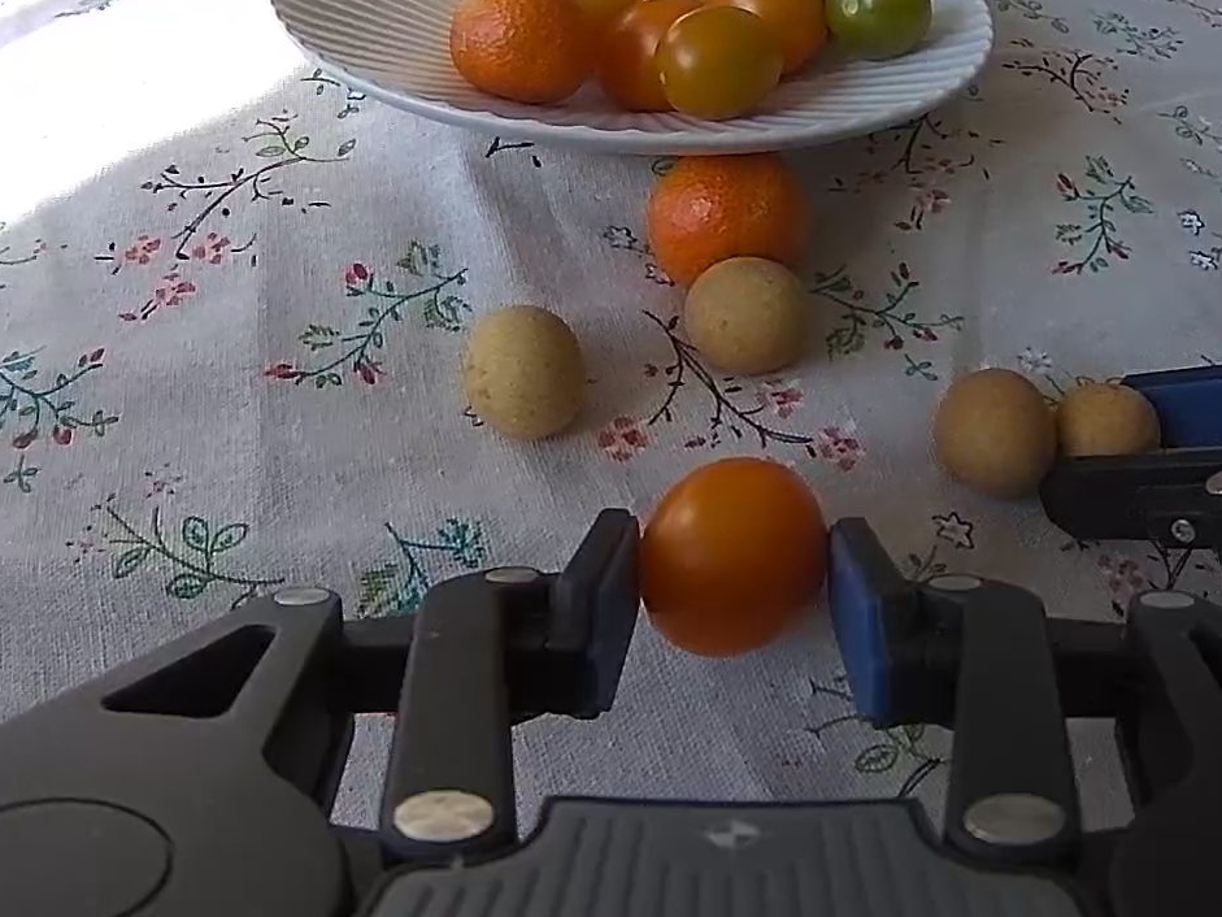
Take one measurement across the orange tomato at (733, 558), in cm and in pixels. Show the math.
Actual size: about 3.0 cm
Endpoints: (733, 457), (733, 656)
Size in the image = 656 - 457 = 199 px
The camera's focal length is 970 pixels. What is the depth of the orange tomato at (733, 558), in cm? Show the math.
Depth = focal length * actual size / size in the image = 970 * 3.0 / 199 = 14.6 cm
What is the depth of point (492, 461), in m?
0.183
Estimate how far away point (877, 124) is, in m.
0.206
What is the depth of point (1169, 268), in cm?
25.0
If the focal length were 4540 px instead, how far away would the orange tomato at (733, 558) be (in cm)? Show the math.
Depth = focal length * actual size / size in the image = 4540 * 3.0 / 199 = 68.4 cm
